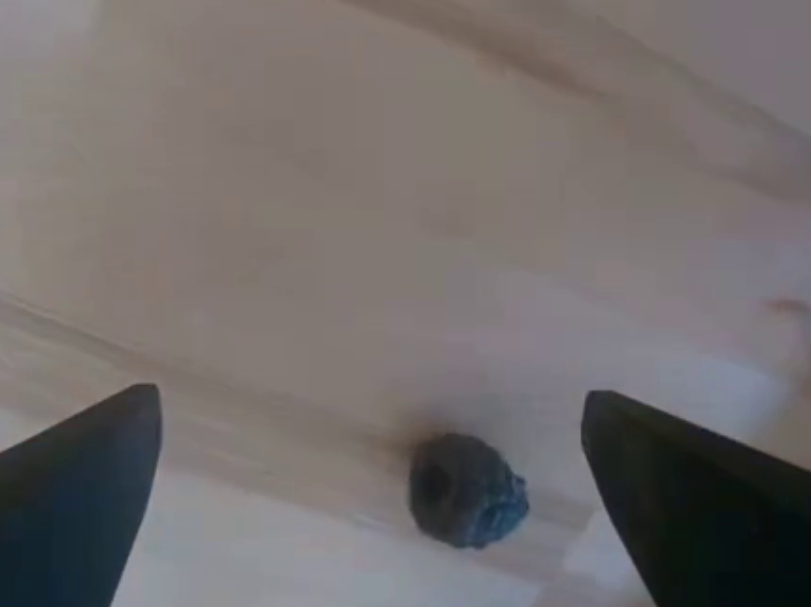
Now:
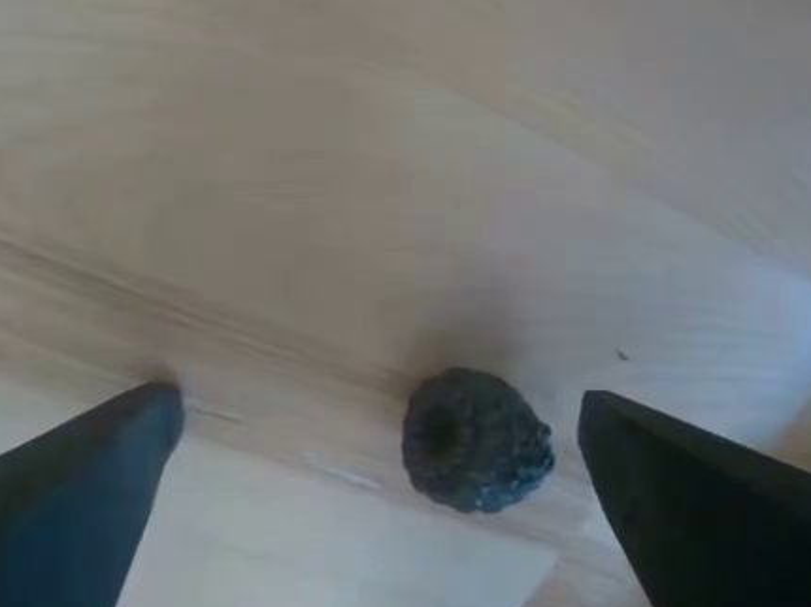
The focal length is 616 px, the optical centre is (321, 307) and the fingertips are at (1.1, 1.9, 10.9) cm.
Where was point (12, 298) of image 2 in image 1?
[109, 382]
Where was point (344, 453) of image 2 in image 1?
[359, 499]
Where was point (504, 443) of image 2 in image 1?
[486, 492]
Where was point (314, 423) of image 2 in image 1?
[337, 476]
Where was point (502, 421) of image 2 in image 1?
[484, 474]
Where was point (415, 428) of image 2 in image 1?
[418, 480]
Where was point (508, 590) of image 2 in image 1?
out of view
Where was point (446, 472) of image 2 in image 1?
[441, 515]
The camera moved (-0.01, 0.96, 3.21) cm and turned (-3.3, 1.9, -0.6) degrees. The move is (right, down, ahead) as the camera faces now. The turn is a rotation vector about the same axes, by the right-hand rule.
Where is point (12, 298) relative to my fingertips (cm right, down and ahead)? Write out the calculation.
Same point in image 1: (109, 382)
Lens distortion: small
Corrected for the turn = (109, 382) rotated by (3.3, -1.9, 0.6) degrees = (86, 345)
Disparity in x = 86 - 12 = 74 px
Pixels from centre = 86 - 321 = -235 px
Depth = (focal length * move right - pixels from centre * move ahead) / disparity = (616 * (-0.01) - (-235) * 3.21) / 74 = (-6.16 - (-754.35)) / 74 = 748.19 / 74 = 10.1 cm
Right of the camera = (x - centre x) * depth / focal length = (12 - 321) * 10.1 / 616 = -5.1 cm
Down from the camera = (y - centre y) * depth / focal length = (298 - 307) * 10.1 / 616 = -0.1 cm
From the fingertips = (right, down, depth) - fingertips = (-5.1, -0.1, 10.1) - (1.1, 1.9, 10.9) = (-6.2, -2.0, -0.8) cm
Is that point where the fingertips would close? no
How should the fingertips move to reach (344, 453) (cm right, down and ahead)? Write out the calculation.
Same point in image 1: (359, 499)
Lens distortion: small
Corrected for the turn = (359, 499) rotated by (3.3, -1.9, 0.6) degrees = (336, 461)
Disparity in x = 336 - 344 = -8 px, too small to triangulate
Estimated depth ≈ 11.6 cm
Right of the camera = (x - centre x) * depth / focal length = (344 - 321) * 11.6 / 616 = 0.4 cm
Down from the camera = (y - centre y) * depth / focal length = (453 - 307) * 11.6 / 616 = 2.7 cm
From the fingertips = (right, down, depth) - fingertips = (0.4, 2.7, 11.6) - (1.1, 1.9, 10.9) = (-0.7, 0.8, 0.7) cm
Is that point where the fingertips would close? maybe
